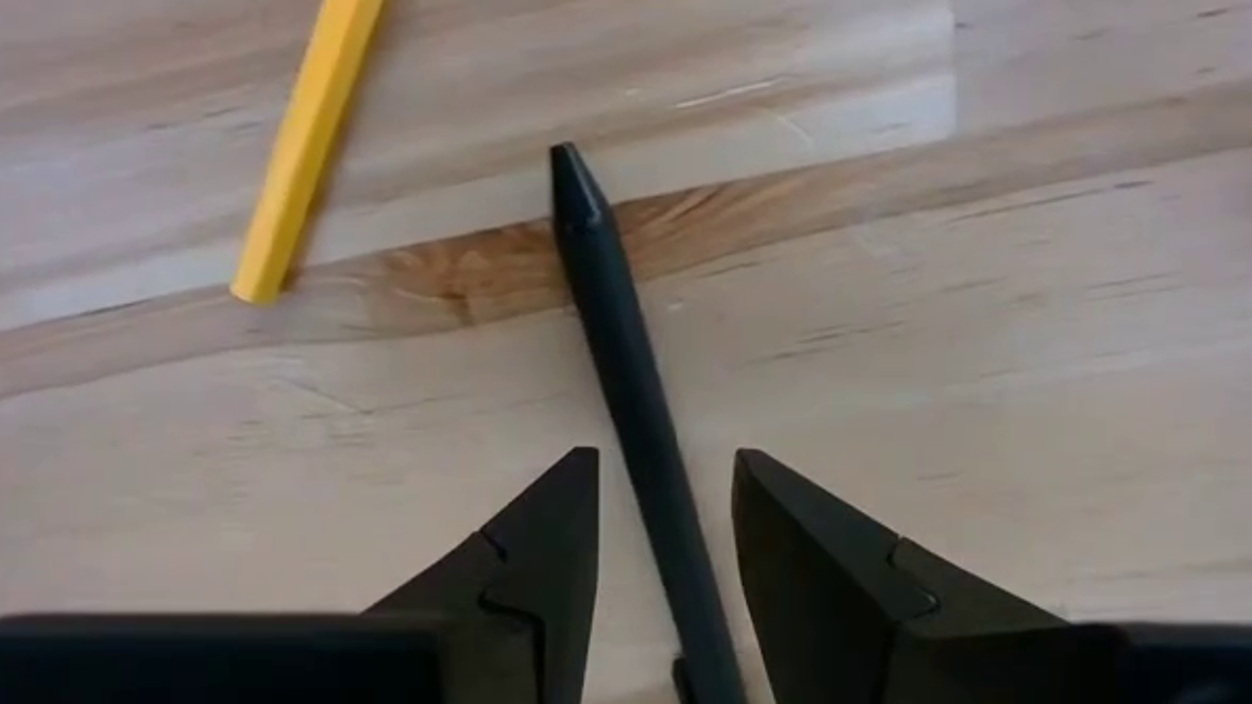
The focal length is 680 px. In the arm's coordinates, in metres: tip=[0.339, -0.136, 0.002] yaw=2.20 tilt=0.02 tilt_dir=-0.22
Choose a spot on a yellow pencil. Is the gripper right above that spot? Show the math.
Yellow pencil: pixel (283, 220)
Spot straight below the gripper: (673, 456)
Gap right in the image ≈ -0.061 m
Gap up in the image ≈ 0.041 m
Image right, in the arm's axes = (cos(yaw), sin(yaw)) = (cos(2.20), sin(2.20)) = (-0.589, 0.808)
Image up, in the arm's axes = (-sin(yaw), cos(yaw)) = (-0.808, -0.589)
Move = gap right × image right + gap up × image up = -0.061 × (-0.589, 0.808) + 0.041 × (-0.808, -0.589) = (0.003, -0.073) m
Goal = tip + move = (0.339, -0.136) + (0.003, -0.073) = (0.342, -0.209) m
Length of the move = √(0.003² + (-0.073)²) = 0.073 m
Lined up (within 0.02 m)? 0.073 ≥ 0.02, so no
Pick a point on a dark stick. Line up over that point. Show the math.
Dark stick: pixel (709, 683)
Spot straight below the gripper: (673, 456)
Gap right in the image ≈ 0.009 m
Gap up in the image ≈ -0.052 m
Image right, in the arm's axes = (cos(yaw), sin(yaw)) = (cos(2.20), sin(2.20)) = (-0.589, 0.808)
Image up, in the arm's axes = (-sin(yaw), cos(yaw)) = (-0.808, -0.589)
Move = gap right × image right + gap up × image up = 0.009 × (-0.589, 0.808) + (-0.052) × (-0.808, -0.589) = (0.037, 0.038) m
Goal = tip + move = (0.339, -0.136) + (0.037, 0.038) = (0.376, -0.098) m
Length of the move = √(0.037² + 0.038²) = 0.053 m
Lined up already (within 0.02 m)? 0.053 ≥ 0.02, so no
